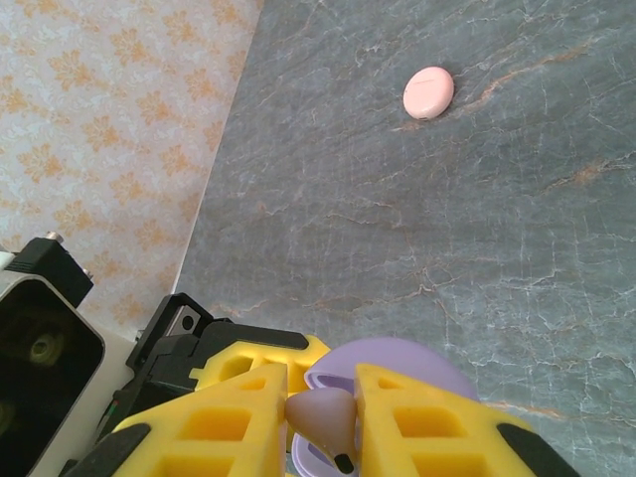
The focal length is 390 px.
1. Can you tell how far the lilac earbud at column 323, row 416 is from the camera? A rough figure will do.
9 cm
2. Can you tell how far the surface at column 534, row 301 is from the camera? A rough figure will do.
28 cm
3. Can you tell how far the surface at column 274, row 46 is from the camera? A rough figure will do.
60 cm
4. Can you tell how far the surface at column 553, row 337 is from the camera? A rough figure will do.
27 cm
5. Can you tell how far the surface at column 414, row 426 is from the camera? A rough figure will do.
7 cm
6. Can you tell how far the surface at column 525, row 210 is from the camera? A rough figure will do.
30 cm
7. The surface at column 574, row 218 nearer to the lens than the surface at column 341, row 77? True or false?
true
8. If you measured straight from the lilac earbud at column 323, row 416 to the surface at column 274, row 46 with a ruler, what would you get? A rough figure will do.
62 cm
